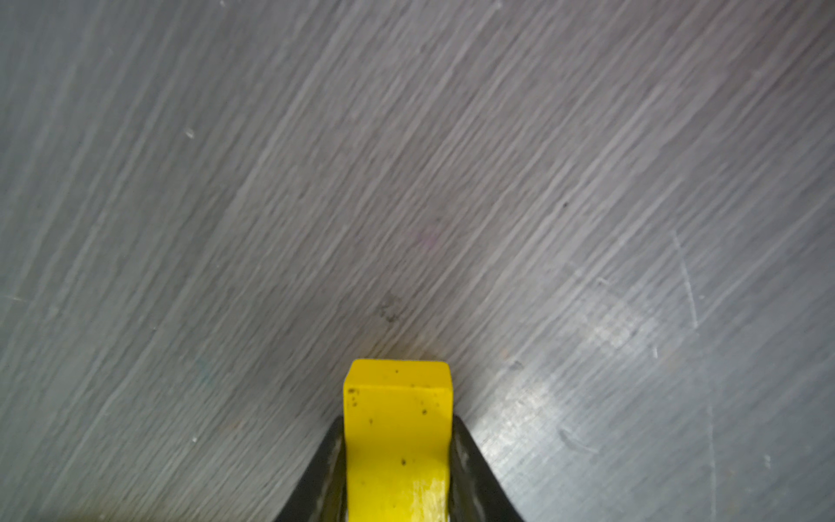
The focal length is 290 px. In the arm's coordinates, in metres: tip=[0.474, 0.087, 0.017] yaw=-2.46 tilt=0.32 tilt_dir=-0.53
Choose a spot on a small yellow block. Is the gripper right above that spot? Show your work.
Small yellow block: at (396, 407)
Spot straight below the gripper: (406, 429)
Offset right in the image ≈ -0.001 m
Offset up in the image ≈ 0.016 m
Image right, in the arm's axes = (cos(yaw), sin(yaw)) = (cos(-2.46), sin(-2.46)) = (-0.777, -0.630)
Image up, in the arm's axes = (-sin(yaw), cos(yaw)) = (0.630, -0.777)
Move = offset right × image right + offset up × image up = -0.001 × (-0.777, -0.630) + 0.016 × (0.630, -0.777) = (0.011, -0.012) m
New position = tip + move = (0.474, 0.087) + (0.011, -0.012) = (0.485, 0.075) m
Length of the move = √(0.011² + (-0.012)²) = 0.016 m
Lined up (within 0.02 m)? 0.016 < 0.02, so yes
